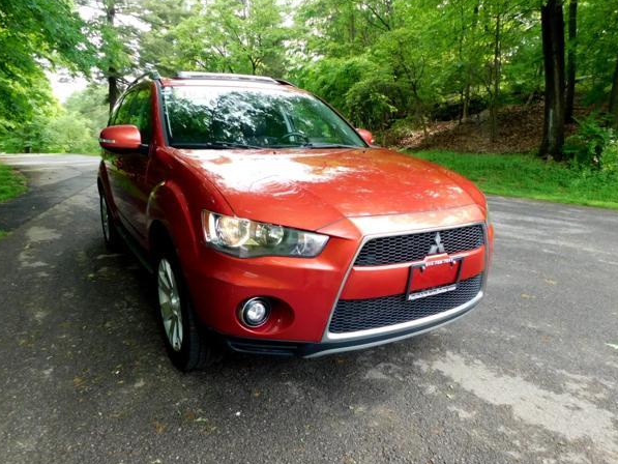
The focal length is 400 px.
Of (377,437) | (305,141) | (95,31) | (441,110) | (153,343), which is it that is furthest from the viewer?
(441,110)

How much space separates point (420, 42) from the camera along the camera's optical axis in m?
14.4

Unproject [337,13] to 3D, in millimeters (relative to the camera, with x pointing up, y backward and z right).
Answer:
(10083, -18682, 1338)

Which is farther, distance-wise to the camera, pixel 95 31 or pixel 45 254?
pixel 95 31

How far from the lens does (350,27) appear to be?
1887 centimetres

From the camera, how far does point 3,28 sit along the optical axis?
7297 mm

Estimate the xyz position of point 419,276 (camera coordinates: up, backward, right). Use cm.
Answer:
(-22, -198, 55)

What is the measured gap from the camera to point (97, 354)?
2.50m

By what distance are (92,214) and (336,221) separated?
594cm

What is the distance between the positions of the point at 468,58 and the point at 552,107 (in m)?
3.52

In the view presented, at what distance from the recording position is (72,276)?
381cm

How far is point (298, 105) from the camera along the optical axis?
11.3 feet

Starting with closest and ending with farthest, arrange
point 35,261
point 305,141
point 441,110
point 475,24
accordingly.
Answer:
point 305,141, point 35,261, point 475,24, point 441,110

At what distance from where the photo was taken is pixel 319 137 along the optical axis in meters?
3.25

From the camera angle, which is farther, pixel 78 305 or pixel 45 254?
pixel 45 254

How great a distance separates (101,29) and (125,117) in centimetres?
576

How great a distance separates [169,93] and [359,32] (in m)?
18.1

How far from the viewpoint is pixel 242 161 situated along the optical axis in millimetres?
2376

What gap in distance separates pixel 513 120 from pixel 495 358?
57.4 feet

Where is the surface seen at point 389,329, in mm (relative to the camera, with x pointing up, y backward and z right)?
(-492, -2016, 406)

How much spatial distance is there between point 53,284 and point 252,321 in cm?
269

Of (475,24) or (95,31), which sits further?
(475,24)

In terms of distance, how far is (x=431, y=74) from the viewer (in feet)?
50.1
